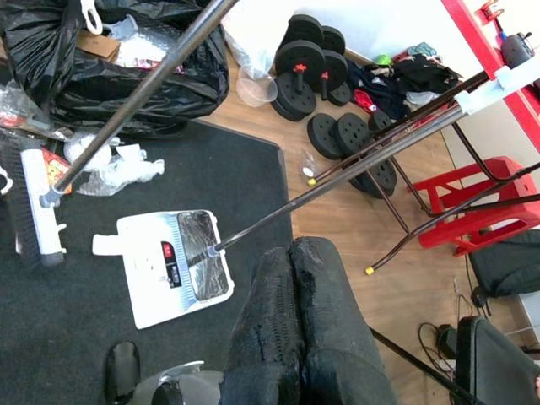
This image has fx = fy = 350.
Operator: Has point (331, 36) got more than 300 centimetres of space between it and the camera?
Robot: no
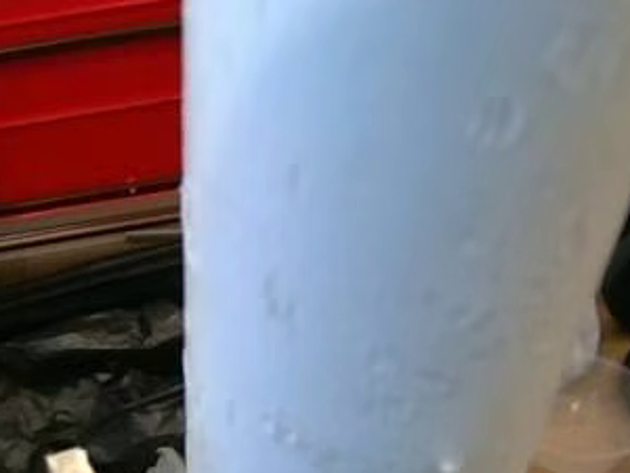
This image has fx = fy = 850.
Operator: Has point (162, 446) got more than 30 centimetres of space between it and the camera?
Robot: yes
